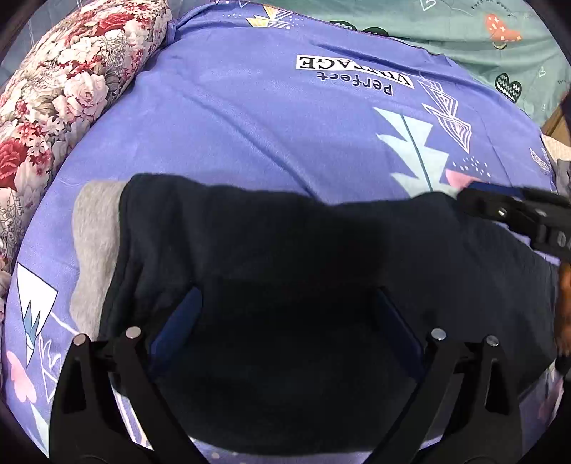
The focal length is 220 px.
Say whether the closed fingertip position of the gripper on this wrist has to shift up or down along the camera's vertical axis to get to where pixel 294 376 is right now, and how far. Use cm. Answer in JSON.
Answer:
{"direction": "down", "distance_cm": 4.0}

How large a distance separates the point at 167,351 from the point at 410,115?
0.318 meters

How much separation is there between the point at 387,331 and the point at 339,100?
0.227 m

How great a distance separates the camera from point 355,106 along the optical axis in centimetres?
20.9

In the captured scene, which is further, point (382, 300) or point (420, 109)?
point (420, 109)

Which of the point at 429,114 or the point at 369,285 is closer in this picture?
the point at 369,285

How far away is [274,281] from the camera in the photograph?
10.8 cm

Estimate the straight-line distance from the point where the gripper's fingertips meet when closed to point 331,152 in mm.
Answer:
117

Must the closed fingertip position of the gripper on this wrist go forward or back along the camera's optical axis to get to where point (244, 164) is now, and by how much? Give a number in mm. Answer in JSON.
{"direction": "forward", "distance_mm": 38}

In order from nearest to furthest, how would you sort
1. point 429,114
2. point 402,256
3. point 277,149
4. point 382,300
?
point 382,300 < point 402,256 < point 277,149 < point 429,114

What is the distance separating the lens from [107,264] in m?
0.085

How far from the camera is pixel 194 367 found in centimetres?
8.9

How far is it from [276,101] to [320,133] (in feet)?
0.205

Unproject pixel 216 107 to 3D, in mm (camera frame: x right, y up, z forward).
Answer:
(-71, 124, 195)

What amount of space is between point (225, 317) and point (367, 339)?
76 millimetres

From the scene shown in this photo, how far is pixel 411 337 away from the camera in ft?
0.224

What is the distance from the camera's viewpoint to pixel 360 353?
0.098 m

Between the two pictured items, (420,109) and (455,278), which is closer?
(455,278)

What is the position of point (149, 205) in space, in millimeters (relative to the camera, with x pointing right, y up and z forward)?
(-69, 11, 96)

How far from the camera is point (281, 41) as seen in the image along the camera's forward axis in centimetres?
25.4

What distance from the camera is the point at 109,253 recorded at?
0.282 feet

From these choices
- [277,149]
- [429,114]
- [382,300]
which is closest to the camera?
[382,300]

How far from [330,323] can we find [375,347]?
3.0 centimetres

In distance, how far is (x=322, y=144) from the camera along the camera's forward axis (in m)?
0.182

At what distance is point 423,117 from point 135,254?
32.7 cm

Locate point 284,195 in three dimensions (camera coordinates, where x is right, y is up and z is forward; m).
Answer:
(0.000, 0.017, 0.121)

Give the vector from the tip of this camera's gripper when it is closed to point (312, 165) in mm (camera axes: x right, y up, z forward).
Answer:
(22, 84, 40)
